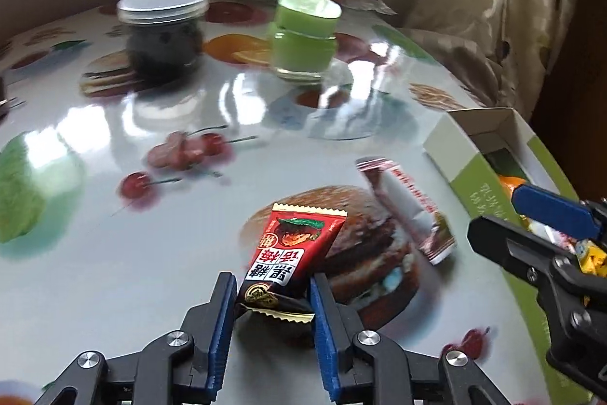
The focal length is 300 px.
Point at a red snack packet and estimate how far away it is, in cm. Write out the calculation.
Pixel: (299, 234)
Opposite edges: (257, 247), (317, 267)
Apparent size = √((317 − 257)² + (267 − 247)²) = 63 px
Physical size ≈ 2.8 cm
Distance from the camera = focal length × physical size / apparent size = 300 × 2.8 / 63 = 13.3 cm
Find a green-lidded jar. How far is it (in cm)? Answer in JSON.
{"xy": [301, 32], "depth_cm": 19.0}
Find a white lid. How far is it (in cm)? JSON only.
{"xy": [173, 3], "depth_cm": 17.0}
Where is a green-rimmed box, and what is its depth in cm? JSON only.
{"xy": [470, 143], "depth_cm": 15.8}
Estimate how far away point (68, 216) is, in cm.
13.3
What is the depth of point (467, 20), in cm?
47.1
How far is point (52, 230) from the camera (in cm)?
12.7
